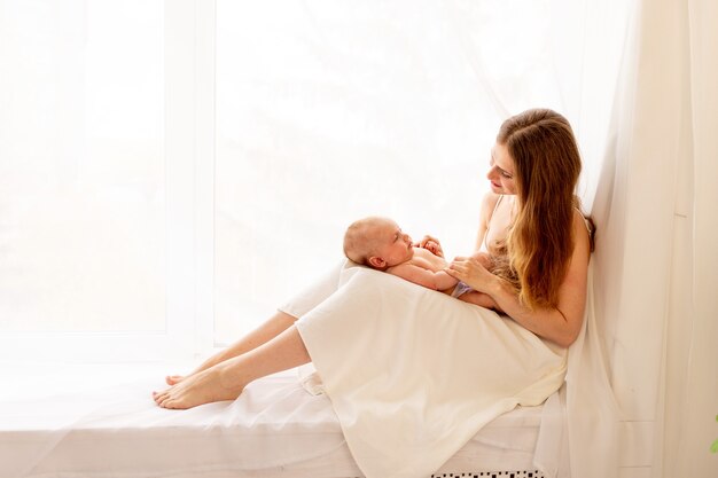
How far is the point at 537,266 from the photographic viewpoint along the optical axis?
204cm

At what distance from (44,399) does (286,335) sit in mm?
658

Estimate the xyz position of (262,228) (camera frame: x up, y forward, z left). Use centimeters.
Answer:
(3, 264, 32)

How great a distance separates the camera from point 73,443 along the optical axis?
1.86 meters

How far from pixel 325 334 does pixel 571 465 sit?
68 centimetres

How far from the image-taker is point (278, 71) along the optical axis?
101 inches

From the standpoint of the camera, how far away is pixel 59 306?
266 cm

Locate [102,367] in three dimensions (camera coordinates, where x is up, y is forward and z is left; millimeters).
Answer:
(-414, 2557, 826)

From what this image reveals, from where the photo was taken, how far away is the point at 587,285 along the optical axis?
7.00 ft

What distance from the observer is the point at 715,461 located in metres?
2.01

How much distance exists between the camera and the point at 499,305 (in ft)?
6.91

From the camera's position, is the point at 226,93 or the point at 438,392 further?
the point at 226,93

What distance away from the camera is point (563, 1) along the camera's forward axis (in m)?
2.35

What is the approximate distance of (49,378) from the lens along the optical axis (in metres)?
2.35

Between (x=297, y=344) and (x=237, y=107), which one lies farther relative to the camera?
(x=237, y=107)

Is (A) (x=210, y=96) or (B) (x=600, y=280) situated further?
(A) (x=210, y=96)

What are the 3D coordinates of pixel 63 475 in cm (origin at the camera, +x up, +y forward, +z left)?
(-55, 186, 69)

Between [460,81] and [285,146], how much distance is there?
614 mm

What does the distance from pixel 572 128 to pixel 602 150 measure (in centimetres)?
19

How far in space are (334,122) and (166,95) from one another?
55 centimetres

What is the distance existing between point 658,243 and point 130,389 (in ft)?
4.73
